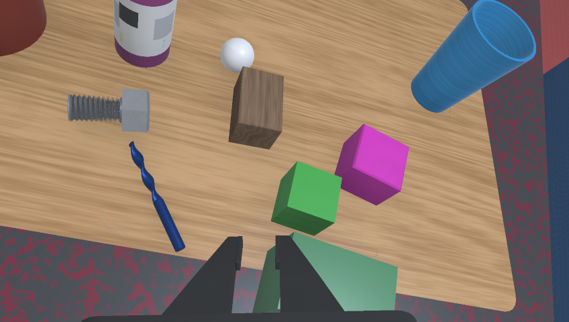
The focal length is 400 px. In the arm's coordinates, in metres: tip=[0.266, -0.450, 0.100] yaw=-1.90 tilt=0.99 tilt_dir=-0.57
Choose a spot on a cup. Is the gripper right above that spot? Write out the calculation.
Cup: pixel (474, 56)
Spot straight below the gripper: (207, 284)
Offset right in the picture ≈ 0.212 m
Offset up in the picture ≈ 0.191 m
Picture right, in the arm's axes = (cos(yaw), sin(yaw)) = (cos(-1.90), sin(-1.90)) = (-0.323, -0.946)
Picture up, in the arm's axes = (-sin(yaw), cos(yaw)) = (0.946, -0.323)
Move = offset right × picture right + offset up × picture up = 0.212 × (-0.323, -0.946) + 0.191 × (0.946, -0.323) = (0.112, -0.262) m
New position = tip + move = (0.266, -0.450) + (0.112, -0.262) = (0.378, -0.712) m
Length of the move = √(0.112² + (-0.262)²) = 0.285 m
Lined up (within 0.02 m)? 0.285 ≥ 0.02, so no
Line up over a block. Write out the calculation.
Block: pixel (338, 273)
Spot straight below the gripper: (207, 284)
Offset right in the picture ≈ 0.074 m
Offset up in the picture ≈ 0.000 m
Picture right, in the arm's axes = (cos(yaw), sin(yaw)) = (cos(-1.90), sin(-1.90)) = (-0.323, -0.946)
Picture up, in the arm's axes = (-sin(yaw), cos(yaw)) = (0.946, -0.323)
Move = offset right × picture right + offset up × picture up = 0.074 × (-0.323, -0.946) + 0.000 × (0.946, -0.323) = (-0.024, -0.070) m
New position = tip + move = (0.266, -0.450) + (-0.024, -0.070) = (0.242, -0.520) m
Length of the move = √((-0.024)² + (-0.070)²) = 0.074 m
Lined up to begin with (within 0.02 m)? 0.074 ≥ 0.02, so no
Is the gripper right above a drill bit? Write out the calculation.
Drill bit: pixel (158, 201)
Spot straight below the gripper: (207, 284)
Offset right in the picture ≈ -0.041 m
Offset up in the picture ≈ 0.055 m
Picture right, in the arm's axes = (cos(yaw), sin(yaw)) = (cos(-1.90), sin(-1.90)) = (-0.323, -0.946)
Picture up, in the arm's axes = (-sin(yaw), cos(yaw)) = (0.946, -0.323)
Move = offset right × picture right + offset up × picture up = -0.041 × (-0.323, -0.946) + 0.055 × (0.946, -0.323) = (0.065, 0.021) m
New position = tip + move = (0.266, -0.450) + (0.065, 0.021) = (0.331, -0.429) m
Length of the move = √(0.065² + 0.021²) = 0.068 m
Lined up (within 0.02 m)? 0.068 ≥ 0.02, so no
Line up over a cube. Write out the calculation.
Cube: pixel (306, 199)
Spot straight below the gripper: (207, 284)
Offset right in the picture ≈ 0.063 m
Offset up in the picture ≈ 0.056 m
Picture right, in the arm's axes = (cos(yaw), sin(yaw)) = (cos(-1.90), sin(-1.90)) = (-0.323, -0.946)
Picture up, in the arm's axes = (-sin(yaw), cos(yaw)) = (0.946, -0.323)
Move = offset right × picture right + offset up × picture up = 0.063 × (-0.323, -0.946) + 0.056 × (0.946, -0.323) = (0.033, -0.078) m
New position = tip + move = (0.266, -0.450) + (0.033, -0.078) = (0.299, -0.528) m
Length of the move = √(0.033² + (-0.078)²) = 0.085 m
Lined up to begin with (within 0.02 m)? 0.085 ≥ 0.02, so no
